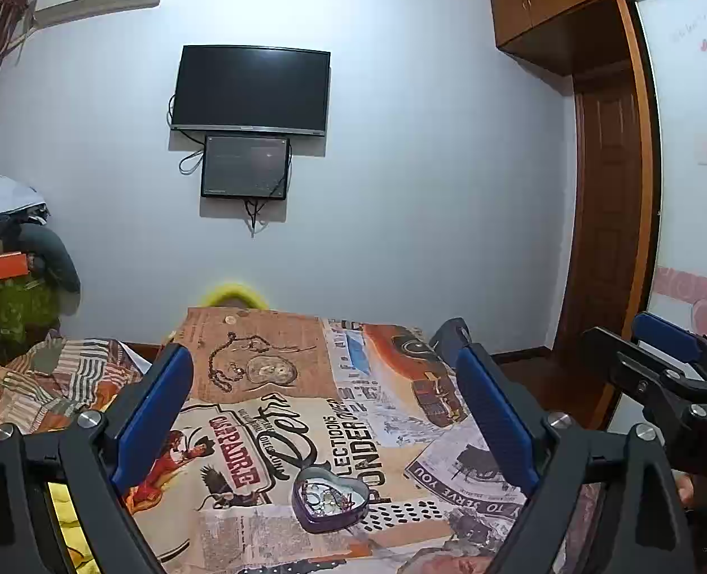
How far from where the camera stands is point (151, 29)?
1.19 metres

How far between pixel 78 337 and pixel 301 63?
1.89 metres

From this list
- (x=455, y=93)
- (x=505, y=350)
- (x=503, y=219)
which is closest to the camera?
(x=455, y=93)

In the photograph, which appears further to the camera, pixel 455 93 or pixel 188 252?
pixel 455 93

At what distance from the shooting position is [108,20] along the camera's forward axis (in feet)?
3.57

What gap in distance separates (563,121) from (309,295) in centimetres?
211.1

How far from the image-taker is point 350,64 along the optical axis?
4.964 feet

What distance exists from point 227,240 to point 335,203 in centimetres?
56.3

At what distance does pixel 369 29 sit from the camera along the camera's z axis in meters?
1.48

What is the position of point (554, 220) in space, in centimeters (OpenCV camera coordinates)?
(139.7, -41.7, 206.8)

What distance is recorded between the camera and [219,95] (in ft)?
4.37

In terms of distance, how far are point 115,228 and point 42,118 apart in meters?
0.83

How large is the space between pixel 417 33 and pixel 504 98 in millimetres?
674

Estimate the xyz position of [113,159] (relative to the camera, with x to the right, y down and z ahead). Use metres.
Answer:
(-1.182, -0.607, 1.327)

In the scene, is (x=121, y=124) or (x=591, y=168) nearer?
(x=121, y=124)

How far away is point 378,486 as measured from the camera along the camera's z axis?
458 millimetres

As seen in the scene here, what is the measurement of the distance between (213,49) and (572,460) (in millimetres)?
1809

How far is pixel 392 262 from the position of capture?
1825mm

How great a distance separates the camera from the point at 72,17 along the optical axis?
1.00m

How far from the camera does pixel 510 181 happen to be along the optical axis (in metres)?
1.90

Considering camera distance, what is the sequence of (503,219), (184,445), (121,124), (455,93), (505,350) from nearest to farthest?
(184,445) → (121,124) → (455,93) → (503,219) → (505,350)

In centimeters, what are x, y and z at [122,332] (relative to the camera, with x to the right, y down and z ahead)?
(-121.6, 27.7, 154.3)

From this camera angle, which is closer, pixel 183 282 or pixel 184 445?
pixel 184 445
